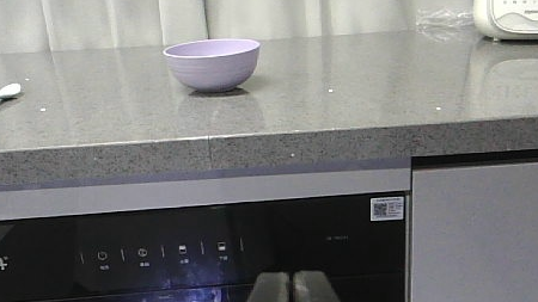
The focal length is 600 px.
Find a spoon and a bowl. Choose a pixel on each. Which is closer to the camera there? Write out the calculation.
Spoon: at (10, 91), depth ~ 86.1 cm
Bowl: at (216, 65), depth ~ 77.6 cm
Compare the depths: 77.6 < 86.1
Closer: bowl
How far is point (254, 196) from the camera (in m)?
0.690
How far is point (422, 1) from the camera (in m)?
1.254
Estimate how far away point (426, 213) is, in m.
0.707
